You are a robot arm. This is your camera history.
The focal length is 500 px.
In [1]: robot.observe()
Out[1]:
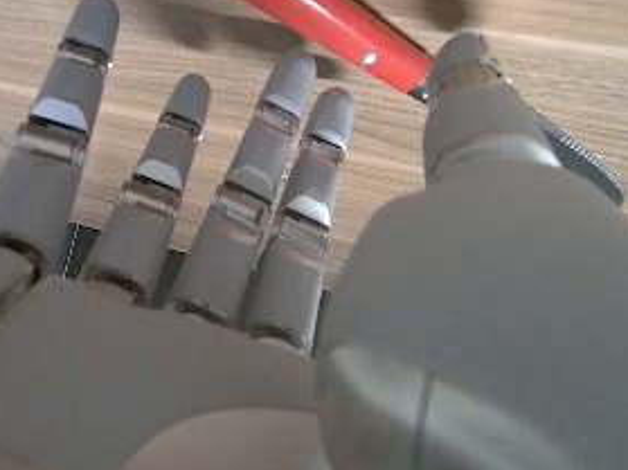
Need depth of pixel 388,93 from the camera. About 19.0 cm.
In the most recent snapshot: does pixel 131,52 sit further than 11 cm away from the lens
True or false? true
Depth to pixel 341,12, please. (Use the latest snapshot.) About 13.9 cm from the camera.
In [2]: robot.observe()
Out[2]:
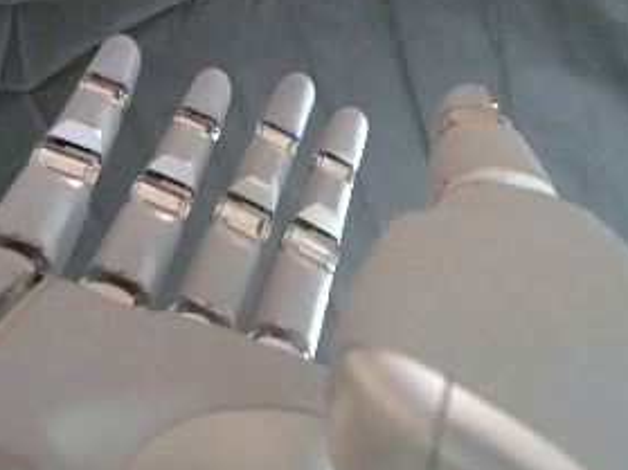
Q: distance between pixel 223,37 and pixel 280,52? About 6.3 cm apart.
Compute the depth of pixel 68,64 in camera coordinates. The camera is 48.6 cm from pixel 68,64.
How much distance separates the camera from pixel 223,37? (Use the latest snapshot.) Pixel 223,37 sits about 51.4 cm away.
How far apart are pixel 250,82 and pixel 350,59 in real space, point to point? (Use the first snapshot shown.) 6.6 cm or so.
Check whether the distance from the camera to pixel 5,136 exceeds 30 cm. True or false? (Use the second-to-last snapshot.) true
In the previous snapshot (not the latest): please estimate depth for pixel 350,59 I'd say 15.2 cm.
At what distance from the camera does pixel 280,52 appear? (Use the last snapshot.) I'd say 53.3 cm.
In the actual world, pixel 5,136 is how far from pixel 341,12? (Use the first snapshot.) 36.5 cm or so.
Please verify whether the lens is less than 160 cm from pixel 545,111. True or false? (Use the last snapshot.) true
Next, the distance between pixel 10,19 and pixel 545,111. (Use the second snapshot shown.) My estimate is 60.8 cm.
